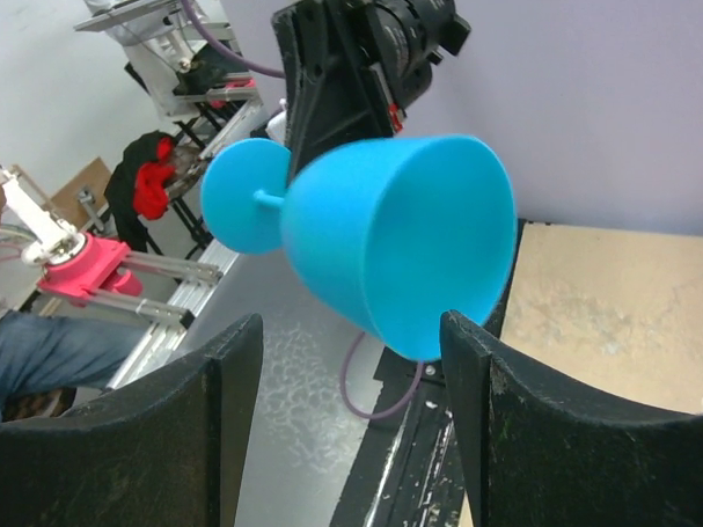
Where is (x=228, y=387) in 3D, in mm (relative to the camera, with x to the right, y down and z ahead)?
(-29, 29, 106)

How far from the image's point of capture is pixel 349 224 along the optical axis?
0.152 meters

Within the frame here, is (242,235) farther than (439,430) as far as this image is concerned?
No

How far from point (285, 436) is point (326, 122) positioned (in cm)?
50.5

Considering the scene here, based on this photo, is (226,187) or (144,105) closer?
(226,187)

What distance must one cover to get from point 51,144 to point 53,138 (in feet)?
0.111

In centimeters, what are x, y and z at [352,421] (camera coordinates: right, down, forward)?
(0.2, 22.7, 65.1)

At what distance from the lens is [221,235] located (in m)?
0.284

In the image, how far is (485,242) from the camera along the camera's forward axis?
0.645ft

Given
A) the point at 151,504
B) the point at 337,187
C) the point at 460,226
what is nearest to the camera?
the point at 151,504

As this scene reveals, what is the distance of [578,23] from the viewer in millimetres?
587

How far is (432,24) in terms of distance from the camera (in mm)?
340

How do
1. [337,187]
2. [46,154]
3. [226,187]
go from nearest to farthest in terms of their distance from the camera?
[337,187], [226,187], [46,154]

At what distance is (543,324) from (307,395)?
0.375m

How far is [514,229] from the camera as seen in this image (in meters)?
0.188

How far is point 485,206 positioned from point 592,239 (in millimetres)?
673

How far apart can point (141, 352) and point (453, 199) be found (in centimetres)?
80.7

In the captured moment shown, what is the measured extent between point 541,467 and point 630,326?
0.687 m

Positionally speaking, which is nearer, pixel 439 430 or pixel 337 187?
pixel 337 187

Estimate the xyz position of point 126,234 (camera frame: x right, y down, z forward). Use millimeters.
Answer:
(-767, -99, 1548)

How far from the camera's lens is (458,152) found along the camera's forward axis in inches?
6.75

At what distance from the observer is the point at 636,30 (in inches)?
22.39

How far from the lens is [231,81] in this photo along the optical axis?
163.7 centimetres
